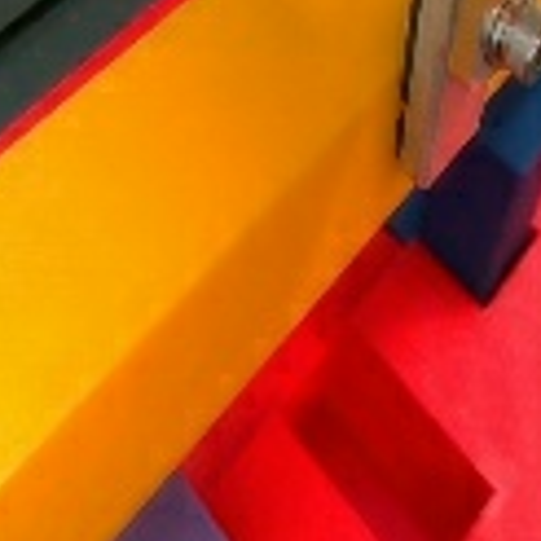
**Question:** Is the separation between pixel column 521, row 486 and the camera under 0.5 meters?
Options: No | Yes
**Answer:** Yes

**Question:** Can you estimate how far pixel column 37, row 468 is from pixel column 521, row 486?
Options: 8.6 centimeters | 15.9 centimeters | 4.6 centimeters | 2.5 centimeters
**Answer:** 15.9 centimeters

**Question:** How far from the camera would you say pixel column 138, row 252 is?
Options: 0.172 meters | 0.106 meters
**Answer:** 0.106 meters

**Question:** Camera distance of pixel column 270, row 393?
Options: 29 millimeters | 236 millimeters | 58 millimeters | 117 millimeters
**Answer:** 236 millimeters

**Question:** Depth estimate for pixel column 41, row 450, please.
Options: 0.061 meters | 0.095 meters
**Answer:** 0.095 meters

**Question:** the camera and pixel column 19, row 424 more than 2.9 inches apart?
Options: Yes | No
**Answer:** Yes

